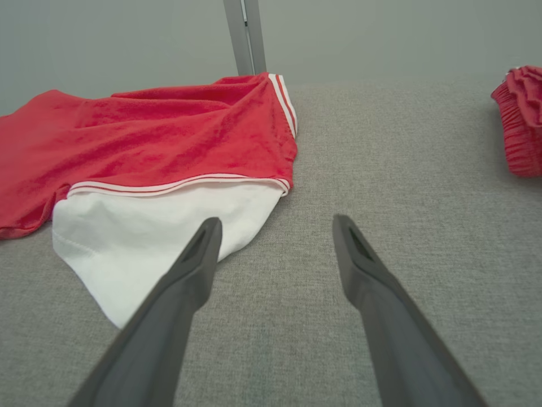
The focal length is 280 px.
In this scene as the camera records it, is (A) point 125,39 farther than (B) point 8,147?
Yes

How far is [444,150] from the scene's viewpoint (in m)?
0.23

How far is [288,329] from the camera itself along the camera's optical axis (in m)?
0.15

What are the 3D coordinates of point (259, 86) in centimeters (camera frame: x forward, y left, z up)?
(26.7, 1.2, 11.2)

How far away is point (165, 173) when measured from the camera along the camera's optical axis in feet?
0.71

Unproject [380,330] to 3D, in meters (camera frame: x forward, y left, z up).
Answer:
(0.069, -0.027, -0.031)

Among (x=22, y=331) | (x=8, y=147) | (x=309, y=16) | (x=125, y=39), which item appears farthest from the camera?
(x=125, y=39)

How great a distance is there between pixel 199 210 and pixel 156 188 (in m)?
0.04

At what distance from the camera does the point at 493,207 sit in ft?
0.60

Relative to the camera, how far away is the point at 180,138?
26.1cm

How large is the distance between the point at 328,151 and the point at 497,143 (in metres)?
0.14

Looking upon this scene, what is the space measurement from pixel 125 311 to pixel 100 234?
5.9 cm

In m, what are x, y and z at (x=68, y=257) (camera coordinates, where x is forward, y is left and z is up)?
(0.185, 0.140, -0.037)

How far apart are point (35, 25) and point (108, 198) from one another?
0.81m

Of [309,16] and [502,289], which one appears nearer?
[502,289]

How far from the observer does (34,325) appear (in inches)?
6.49

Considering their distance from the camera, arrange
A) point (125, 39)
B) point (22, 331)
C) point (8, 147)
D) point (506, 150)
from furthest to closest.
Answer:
point (125, 39), point (8, 147), point (506, 150), point (22, 331)

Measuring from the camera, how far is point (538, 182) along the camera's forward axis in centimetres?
19.5

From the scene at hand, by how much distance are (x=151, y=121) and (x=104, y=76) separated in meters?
0.61

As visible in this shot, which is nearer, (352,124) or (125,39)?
(352,124)

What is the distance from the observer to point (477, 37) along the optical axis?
58.9 cm

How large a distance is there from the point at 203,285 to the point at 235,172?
0.458 feet

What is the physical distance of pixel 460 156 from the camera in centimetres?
22.4
